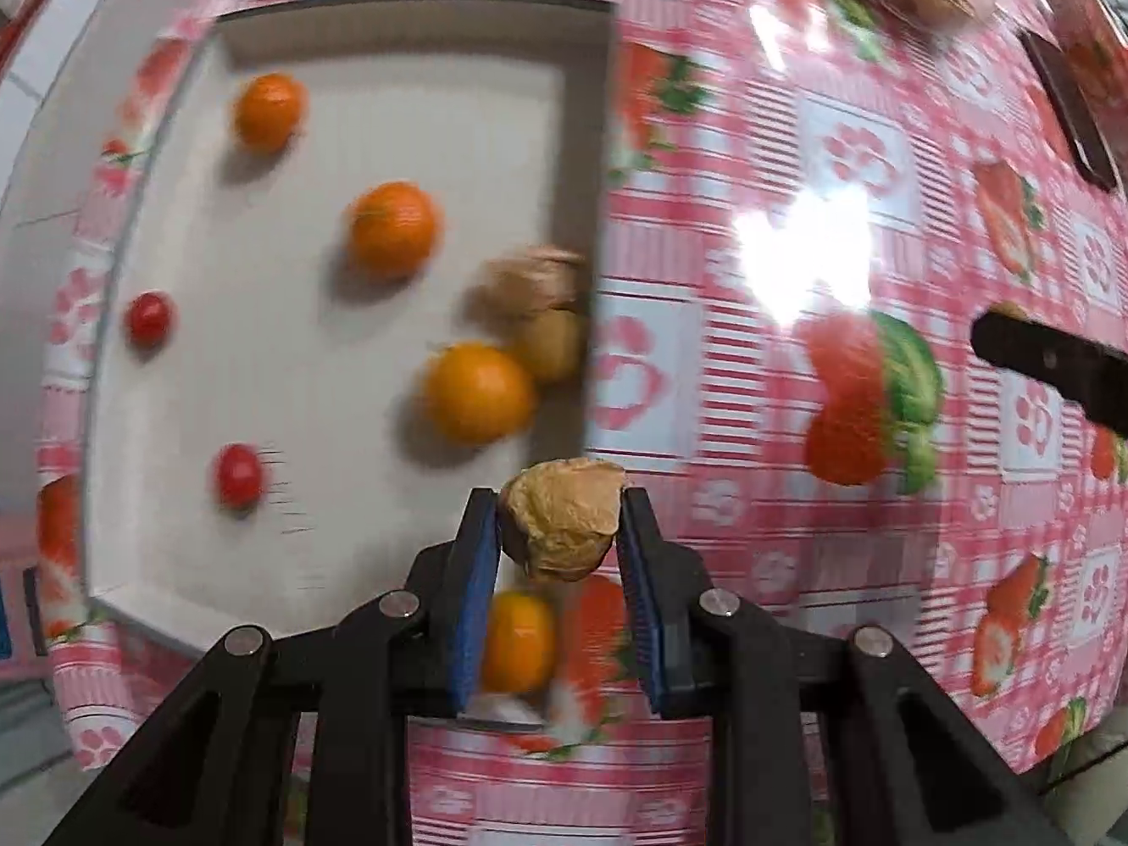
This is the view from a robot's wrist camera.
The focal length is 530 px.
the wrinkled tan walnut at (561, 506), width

1 inch.

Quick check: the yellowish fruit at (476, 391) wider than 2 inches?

No.

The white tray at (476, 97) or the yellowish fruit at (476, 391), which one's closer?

The yellowish fruit.

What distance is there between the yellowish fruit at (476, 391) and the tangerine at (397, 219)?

3 inches.

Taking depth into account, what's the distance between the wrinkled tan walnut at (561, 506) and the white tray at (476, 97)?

7 inches.

